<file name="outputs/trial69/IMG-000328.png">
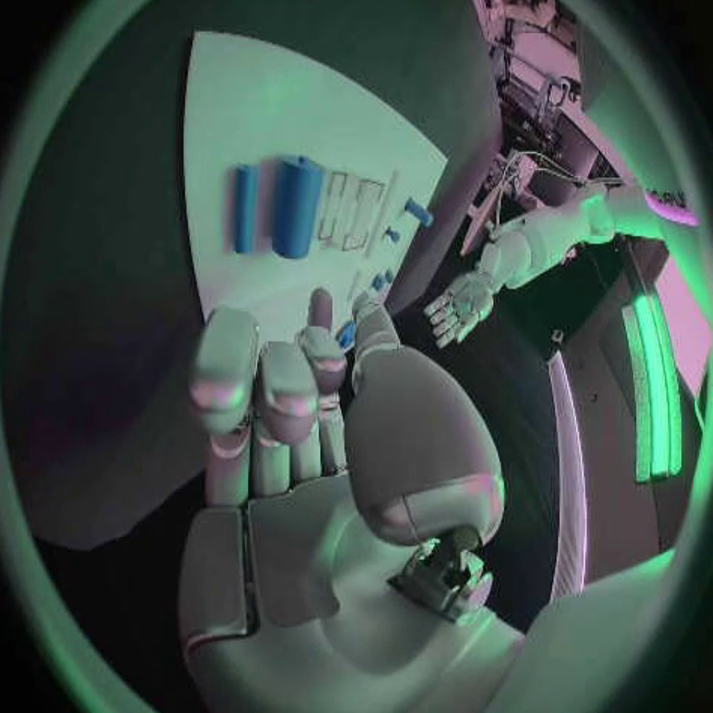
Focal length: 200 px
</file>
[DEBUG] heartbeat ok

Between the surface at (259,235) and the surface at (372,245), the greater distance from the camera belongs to the surface at (372,245).
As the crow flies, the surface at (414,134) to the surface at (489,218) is 178.2 centimeters.
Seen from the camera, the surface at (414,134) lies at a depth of 19.2 centimeters.
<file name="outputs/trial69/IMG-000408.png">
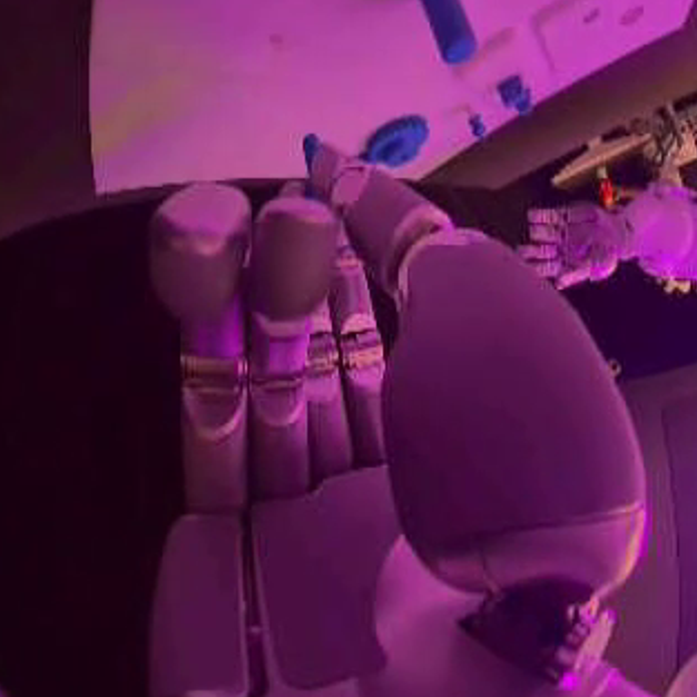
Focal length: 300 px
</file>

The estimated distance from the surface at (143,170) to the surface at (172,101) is 6.7 centimeters.
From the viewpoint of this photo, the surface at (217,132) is 16.3 centimeters away.
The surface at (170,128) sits 14.1 centimeters from the camera.
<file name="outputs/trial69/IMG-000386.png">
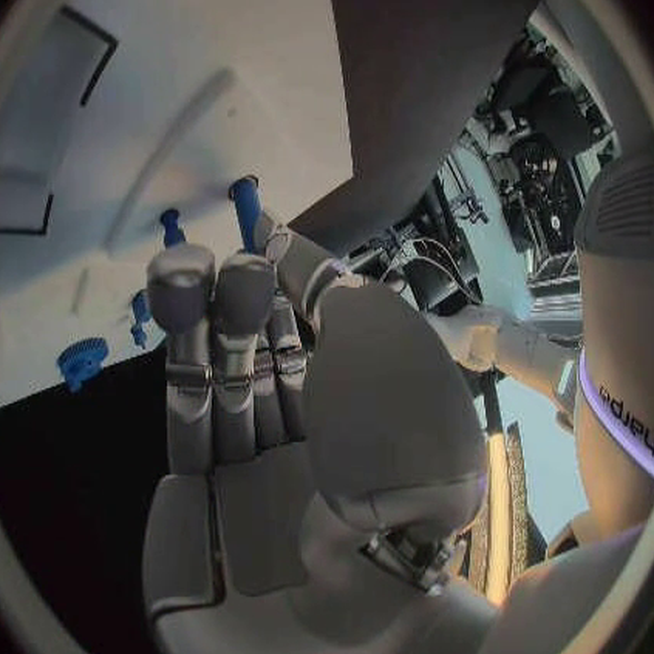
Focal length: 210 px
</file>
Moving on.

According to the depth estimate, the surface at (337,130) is 13.2 centimeters from the camera.
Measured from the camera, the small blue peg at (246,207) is 11.1 centimeters away.
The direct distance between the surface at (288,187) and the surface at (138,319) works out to 16.1 centimeters.
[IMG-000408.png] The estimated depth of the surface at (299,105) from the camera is 17.0 centimeters.
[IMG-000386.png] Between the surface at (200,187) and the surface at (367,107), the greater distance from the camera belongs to the surface at (367,107).
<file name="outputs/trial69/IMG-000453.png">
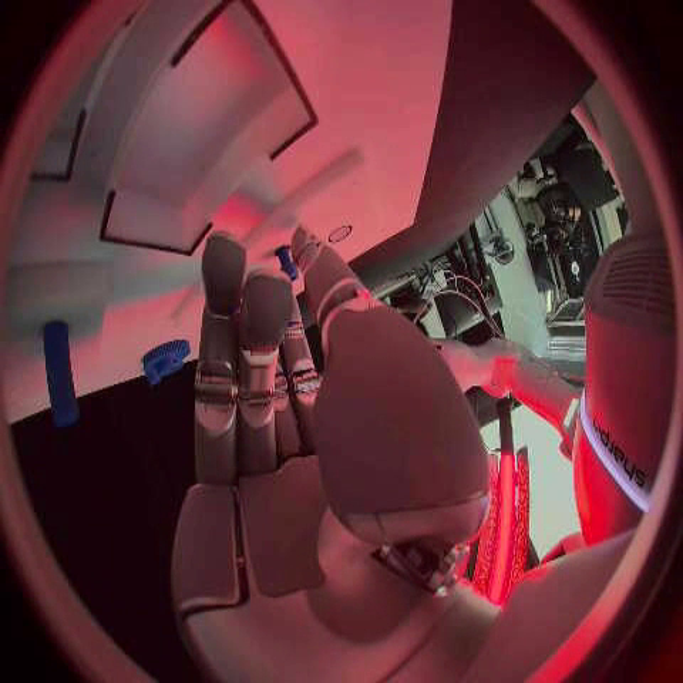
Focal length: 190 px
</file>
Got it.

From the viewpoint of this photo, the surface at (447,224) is 29.7 centimeters away.
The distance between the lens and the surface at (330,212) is 12.8 centimeters.
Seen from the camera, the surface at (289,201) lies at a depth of 9.7 centimeters.
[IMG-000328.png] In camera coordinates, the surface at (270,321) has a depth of 21.0 centimeters.
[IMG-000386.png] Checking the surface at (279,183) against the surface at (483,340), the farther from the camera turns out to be the surface at (483,340).
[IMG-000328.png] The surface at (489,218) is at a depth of 139.5 centimeters.
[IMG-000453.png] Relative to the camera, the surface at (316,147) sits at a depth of 7.3 centimeters.
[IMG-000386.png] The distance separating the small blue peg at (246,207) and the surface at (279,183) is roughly 5.5 centimeters.
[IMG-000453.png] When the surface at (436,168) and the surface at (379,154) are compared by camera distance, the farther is the surface at (436,168).
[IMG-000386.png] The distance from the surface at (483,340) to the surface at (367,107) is 45.7 centimeters.
